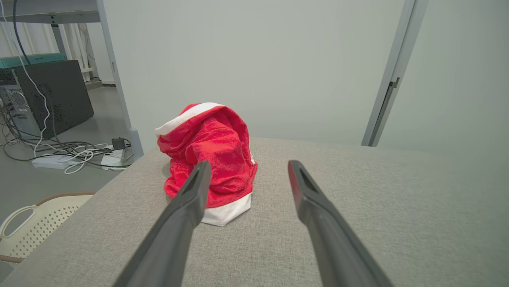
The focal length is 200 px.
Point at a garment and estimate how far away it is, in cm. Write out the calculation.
Pixel: (205, 134)
Edges: (199, 103), (218, 225)
Apparent size = √((218 − 199)² + (225 − 103)²) = 123 px
Physical size ≈ 16.5 cm
Depth = focal length × physical size / apparent size = 200 × 16.5 / 123 = 26.8 cm
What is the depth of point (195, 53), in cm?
67.2
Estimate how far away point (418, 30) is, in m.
0.575
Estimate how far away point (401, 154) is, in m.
0.431
